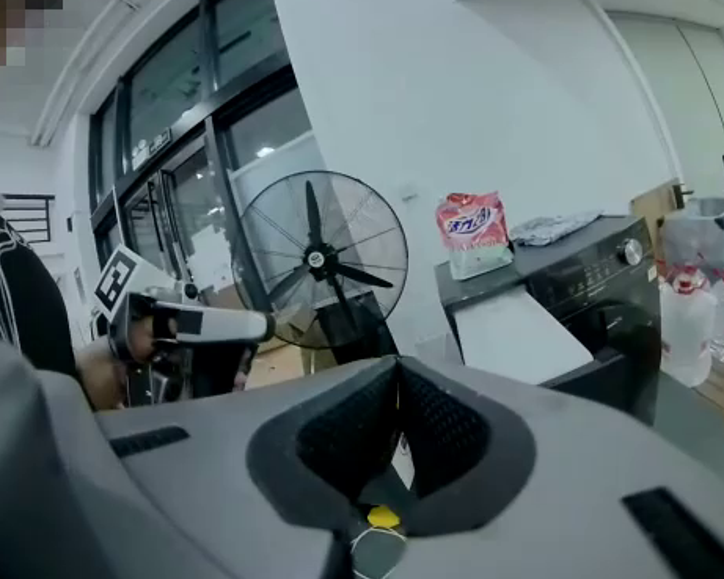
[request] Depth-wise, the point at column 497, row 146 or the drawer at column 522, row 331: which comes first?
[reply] drawer at column 522, row 331
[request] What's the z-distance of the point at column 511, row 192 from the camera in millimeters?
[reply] 1043
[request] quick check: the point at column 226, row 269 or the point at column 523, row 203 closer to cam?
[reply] point at column 523, row 203
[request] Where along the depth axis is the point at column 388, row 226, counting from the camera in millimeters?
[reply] 1042
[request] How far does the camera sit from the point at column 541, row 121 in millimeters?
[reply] 895
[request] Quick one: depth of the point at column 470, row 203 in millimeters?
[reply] 659
